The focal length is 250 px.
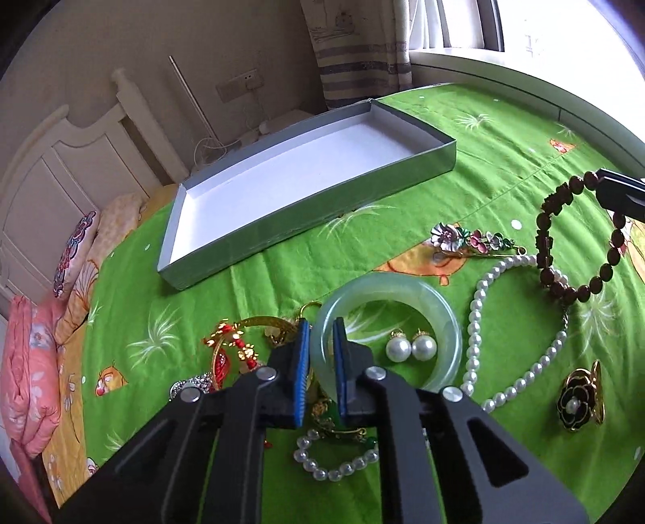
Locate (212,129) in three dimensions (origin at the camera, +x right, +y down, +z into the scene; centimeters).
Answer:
(-41.5, -51.6, 77.1)

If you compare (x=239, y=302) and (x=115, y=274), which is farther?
(x=115, y=274)

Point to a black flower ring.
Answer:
(579, 399)

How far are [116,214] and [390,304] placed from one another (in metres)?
0.96

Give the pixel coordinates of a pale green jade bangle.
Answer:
(435, 300)

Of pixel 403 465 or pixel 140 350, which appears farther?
pixel 140 350

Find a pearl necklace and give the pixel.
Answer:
(476, 306)

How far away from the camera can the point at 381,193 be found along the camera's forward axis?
7.54 inches

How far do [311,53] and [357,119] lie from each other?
2.698 ft

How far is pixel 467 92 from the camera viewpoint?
0.31m

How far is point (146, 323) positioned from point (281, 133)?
0.880 feet

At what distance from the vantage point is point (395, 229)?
16.8 centimetres

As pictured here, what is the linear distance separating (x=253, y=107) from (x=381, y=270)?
97.4 cm

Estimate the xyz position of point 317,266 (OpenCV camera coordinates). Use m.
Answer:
(-0.003, 0.000, 0.168)

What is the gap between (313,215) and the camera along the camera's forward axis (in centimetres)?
18.9

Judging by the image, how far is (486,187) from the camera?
167mm

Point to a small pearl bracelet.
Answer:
(335, 464)

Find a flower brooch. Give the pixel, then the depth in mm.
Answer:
(468, 238), 143 mm

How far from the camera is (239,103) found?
2.574ft

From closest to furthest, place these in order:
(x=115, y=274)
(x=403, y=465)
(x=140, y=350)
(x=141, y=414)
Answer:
(x=403, y=465) < (x=141, y=414) < (x=140, y=350) < (x=115, y=274)

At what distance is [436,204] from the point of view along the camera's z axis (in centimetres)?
17.2

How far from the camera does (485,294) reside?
0.12 m
